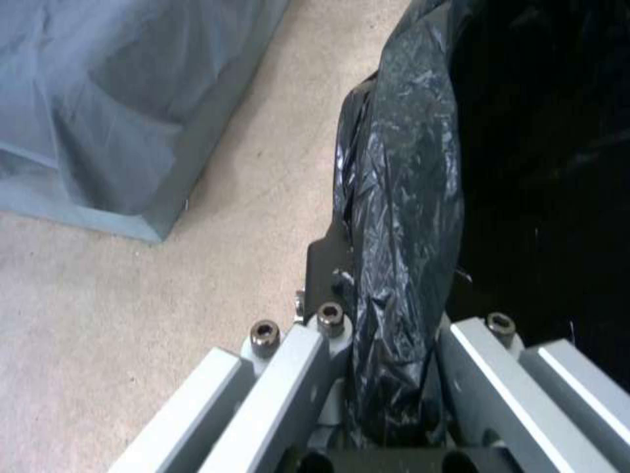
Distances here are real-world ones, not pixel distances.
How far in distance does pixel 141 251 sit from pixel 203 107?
261 millimetres

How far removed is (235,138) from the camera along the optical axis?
75.0 centimetres

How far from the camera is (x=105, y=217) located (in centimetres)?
65.7

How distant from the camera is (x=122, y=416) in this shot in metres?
0.500

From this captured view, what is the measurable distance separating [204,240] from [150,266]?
0.117 meters

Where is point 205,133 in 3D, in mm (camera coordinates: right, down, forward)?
(-240, -176, 706)

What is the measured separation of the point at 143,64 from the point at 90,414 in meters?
0.427

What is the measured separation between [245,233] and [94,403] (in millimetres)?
322

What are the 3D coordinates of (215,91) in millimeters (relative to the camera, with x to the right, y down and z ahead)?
(-221, -249, 717)

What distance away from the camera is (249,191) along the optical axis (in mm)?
655

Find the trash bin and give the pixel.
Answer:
[400,196]

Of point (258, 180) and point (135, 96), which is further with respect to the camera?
point (258, 180)

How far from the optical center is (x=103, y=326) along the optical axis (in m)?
0.600

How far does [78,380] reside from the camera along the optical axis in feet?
1.829

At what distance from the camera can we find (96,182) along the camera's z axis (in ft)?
1.604

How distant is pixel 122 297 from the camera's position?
2.036 feet

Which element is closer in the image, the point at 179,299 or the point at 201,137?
the point at 179,299
